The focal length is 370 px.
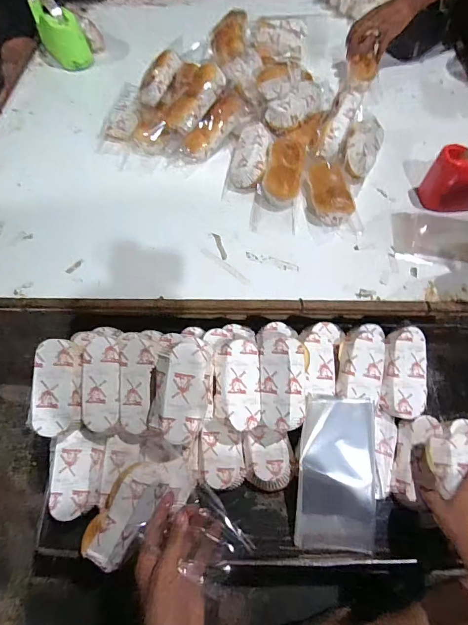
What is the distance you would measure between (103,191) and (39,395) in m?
0.463

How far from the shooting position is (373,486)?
0.544 metres

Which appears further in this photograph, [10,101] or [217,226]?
[10,101]

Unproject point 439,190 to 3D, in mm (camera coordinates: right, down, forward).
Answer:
(400, -235, 713)

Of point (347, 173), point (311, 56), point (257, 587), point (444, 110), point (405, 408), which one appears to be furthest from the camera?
point (311, 56)

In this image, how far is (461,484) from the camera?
47.8 centimetres

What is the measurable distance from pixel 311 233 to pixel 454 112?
59.1cm

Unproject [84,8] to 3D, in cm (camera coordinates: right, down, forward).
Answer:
(-51.1, -104.0, 136.2)

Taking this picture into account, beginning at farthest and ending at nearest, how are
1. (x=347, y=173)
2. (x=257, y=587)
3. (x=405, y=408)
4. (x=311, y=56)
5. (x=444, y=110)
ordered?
(x=311, y=56) → (x=444, y=110) → (x=347, y=173) → (x=257, y=587) → (x=405, y=408)

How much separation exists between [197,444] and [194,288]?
0.883ft

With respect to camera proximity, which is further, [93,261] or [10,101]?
[10,101]

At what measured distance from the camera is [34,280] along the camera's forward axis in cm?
69.5

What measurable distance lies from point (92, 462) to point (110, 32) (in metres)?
1.309

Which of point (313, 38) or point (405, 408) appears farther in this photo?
point (313, 38)

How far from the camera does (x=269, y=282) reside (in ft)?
2.174

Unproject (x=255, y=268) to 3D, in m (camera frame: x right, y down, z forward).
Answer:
(0.041, -0.078, 0.678)

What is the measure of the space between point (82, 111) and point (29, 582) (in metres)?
1.050

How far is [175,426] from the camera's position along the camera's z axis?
493mm

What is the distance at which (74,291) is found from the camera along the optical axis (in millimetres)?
687

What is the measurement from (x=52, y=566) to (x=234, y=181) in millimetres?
859

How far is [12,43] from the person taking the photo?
4.094 feet

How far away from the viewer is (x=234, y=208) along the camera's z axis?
2.494 feet

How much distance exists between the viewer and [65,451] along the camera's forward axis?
0.562 meters
